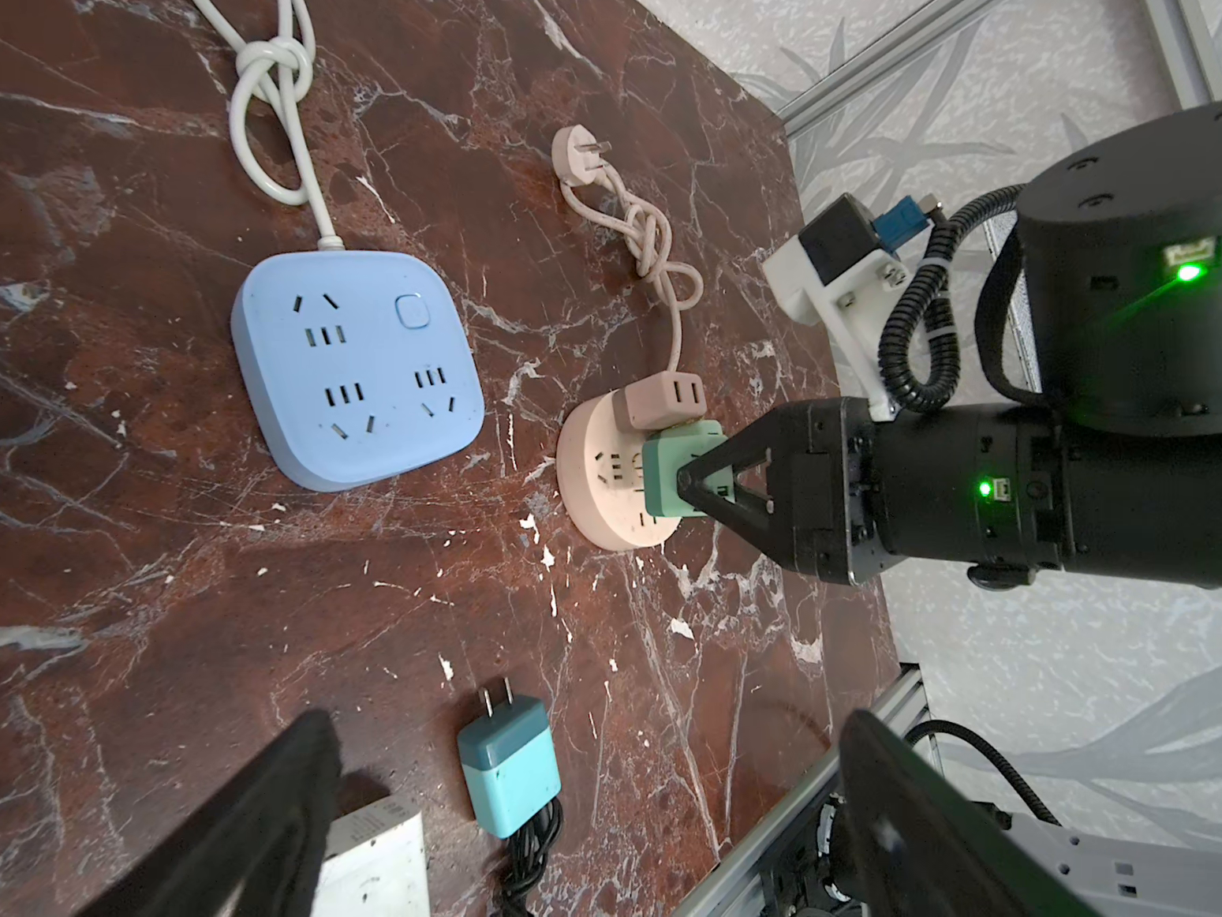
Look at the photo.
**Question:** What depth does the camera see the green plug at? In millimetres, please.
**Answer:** 310 mm.

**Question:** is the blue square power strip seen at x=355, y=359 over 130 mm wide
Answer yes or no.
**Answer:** No.

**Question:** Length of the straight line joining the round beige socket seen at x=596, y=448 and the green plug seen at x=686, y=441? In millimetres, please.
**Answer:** 57 mm.

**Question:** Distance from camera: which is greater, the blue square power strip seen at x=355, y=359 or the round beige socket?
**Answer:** The round beige socket.

